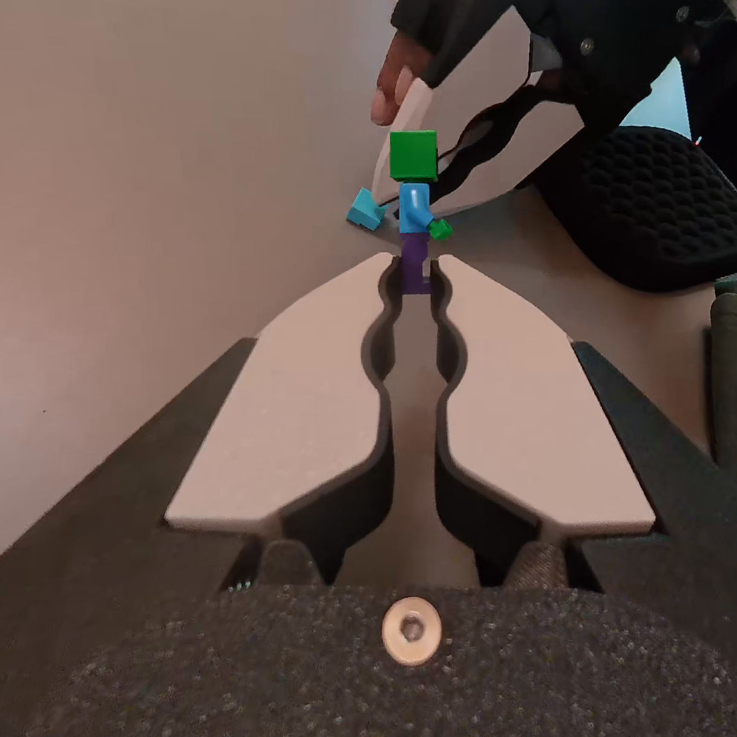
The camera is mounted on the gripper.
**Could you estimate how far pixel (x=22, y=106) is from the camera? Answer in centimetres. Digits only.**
19.7

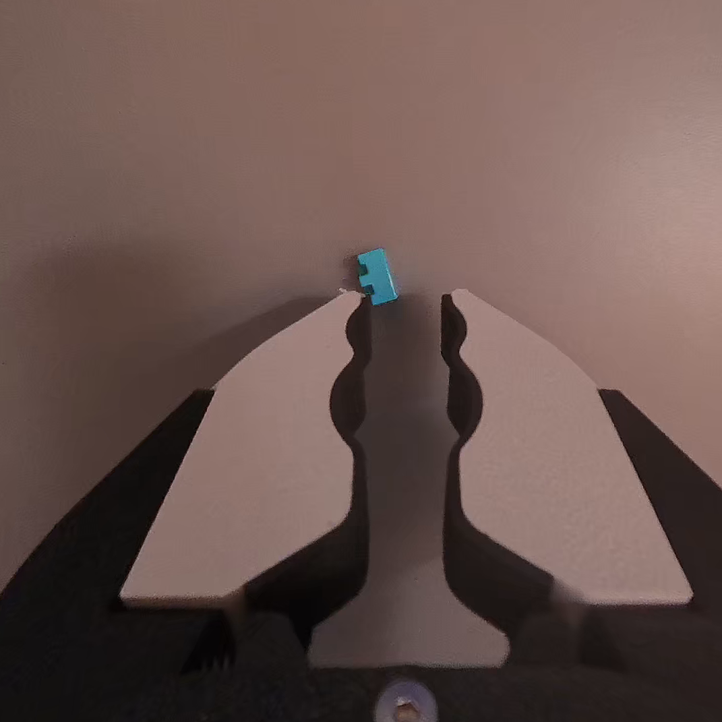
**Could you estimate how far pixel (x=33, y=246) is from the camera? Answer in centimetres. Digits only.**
17.6

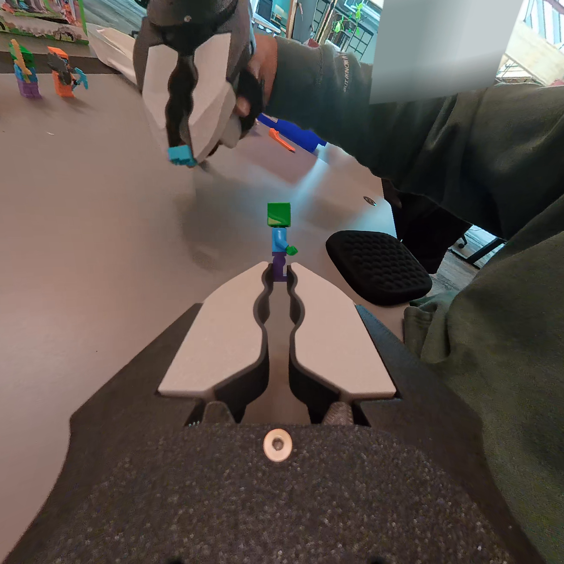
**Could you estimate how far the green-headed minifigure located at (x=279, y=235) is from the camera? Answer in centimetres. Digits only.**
12.5

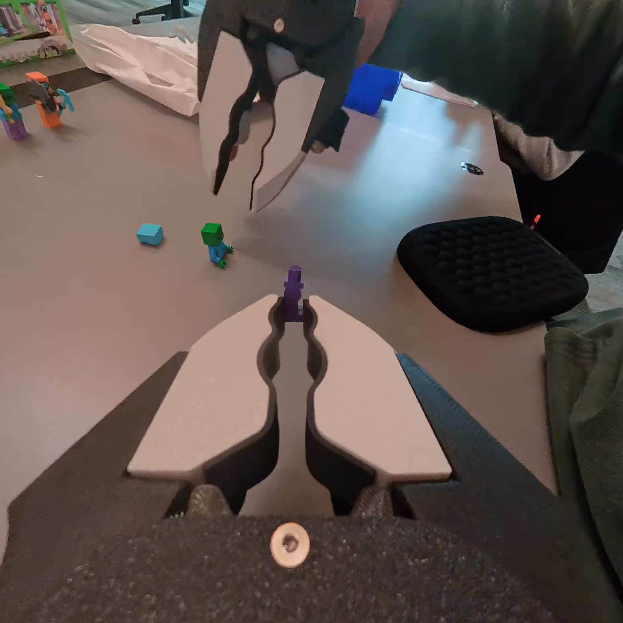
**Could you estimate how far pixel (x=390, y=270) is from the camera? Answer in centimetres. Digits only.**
29.6

